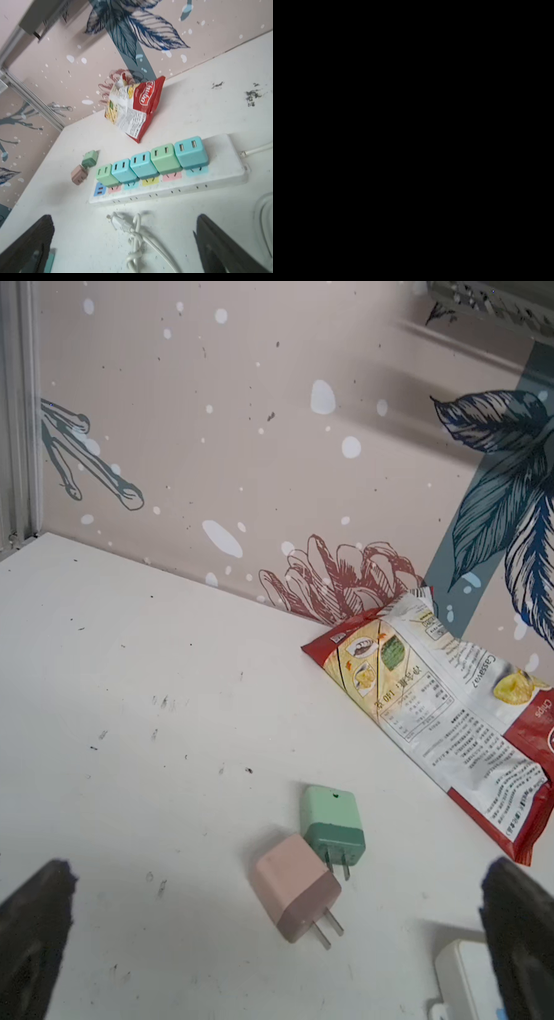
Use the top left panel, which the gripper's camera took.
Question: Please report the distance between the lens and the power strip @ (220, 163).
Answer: Maybe 23.3 centimeters.

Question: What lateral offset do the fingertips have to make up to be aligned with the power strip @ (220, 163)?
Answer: Best guess: 14.9 centimeters to the right.

